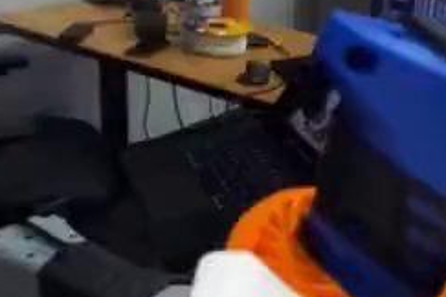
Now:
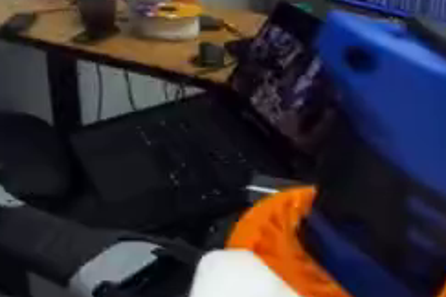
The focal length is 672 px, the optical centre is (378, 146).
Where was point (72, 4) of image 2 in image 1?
[127, 16]
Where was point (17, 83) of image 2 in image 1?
[69, 90]
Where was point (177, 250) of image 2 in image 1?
hidden
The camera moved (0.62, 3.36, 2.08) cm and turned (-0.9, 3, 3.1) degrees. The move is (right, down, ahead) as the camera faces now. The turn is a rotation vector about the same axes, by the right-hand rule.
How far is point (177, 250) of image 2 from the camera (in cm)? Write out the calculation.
In image 1: hidden, so can't triangulate
Depth ~ 41.5 cm
